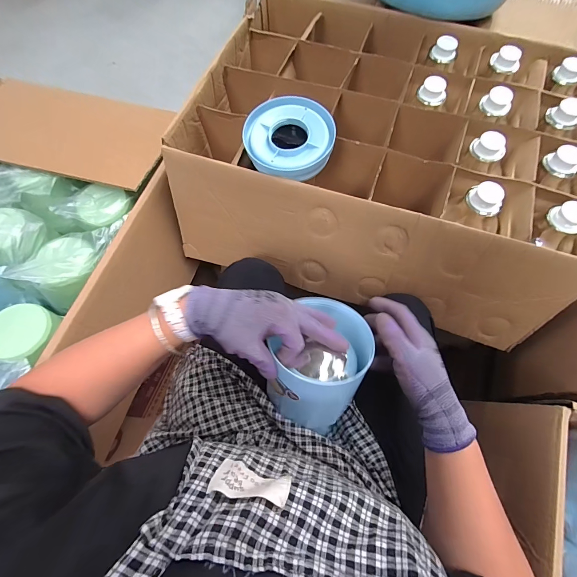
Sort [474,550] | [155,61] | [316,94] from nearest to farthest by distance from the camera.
[474,550] → [316,94] → [155,61]

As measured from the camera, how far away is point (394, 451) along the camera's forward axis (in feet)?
1.502

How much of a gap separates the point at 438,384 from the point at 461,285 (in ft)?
0.787

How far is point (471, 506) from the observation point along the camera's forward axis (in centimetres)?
31.0

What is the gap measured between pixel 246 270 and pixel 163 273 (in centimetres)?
20.7

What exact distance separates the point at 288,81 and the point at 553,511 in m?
0.770

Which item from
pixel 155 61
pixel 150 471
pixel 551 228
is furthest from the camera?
pixel 155 61

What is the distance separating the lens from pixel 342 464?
0.395 m

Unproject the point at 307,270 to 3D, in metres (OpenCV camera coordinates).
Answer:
(0.037, -0.033, 0.592)

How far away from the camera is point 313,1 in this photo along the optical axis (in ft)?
2.232

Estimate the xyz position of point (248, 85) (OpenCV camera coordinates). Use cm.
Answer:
(-7.6, -39.4, 62.6)

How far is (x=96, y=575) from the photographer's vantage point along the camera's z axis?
0.163 meters

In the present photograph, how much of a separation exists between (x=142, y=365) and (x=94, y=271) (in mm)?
236

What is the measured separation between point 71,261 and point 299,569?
51.7cm

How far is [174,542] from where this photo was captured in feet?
0.617

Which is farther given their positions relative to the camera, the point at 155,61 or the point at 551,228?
the point at 155,61

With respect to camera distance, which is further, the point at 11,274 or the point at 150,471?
the point at 11,274

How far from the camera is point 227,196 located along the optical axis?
53.8cm

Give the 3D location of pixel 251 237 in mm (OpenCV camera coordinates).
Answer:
(-67, -93, 583)

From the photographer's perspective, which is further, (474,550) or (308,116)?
(308,116)

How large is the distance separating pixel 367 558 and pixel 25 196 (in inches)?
28.29

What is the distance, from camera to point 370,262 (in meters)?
0.533

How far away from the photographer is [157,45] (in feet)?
6.438
